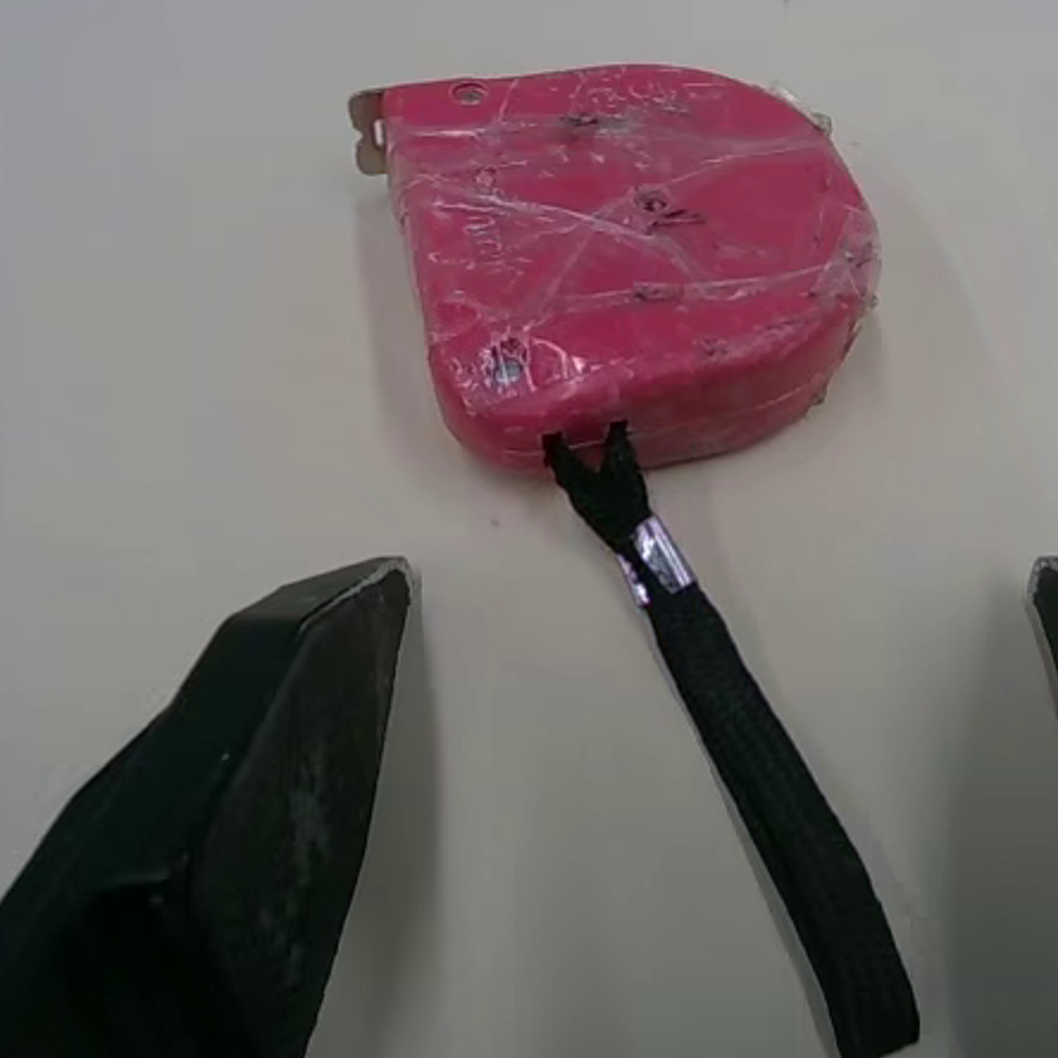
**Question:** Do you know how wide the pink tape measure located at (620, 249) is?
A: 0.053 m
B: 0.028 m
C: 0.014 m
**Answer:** A

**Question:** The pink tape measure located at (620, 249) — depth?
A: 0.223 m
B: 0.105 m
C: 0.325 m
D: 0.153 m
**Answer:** B

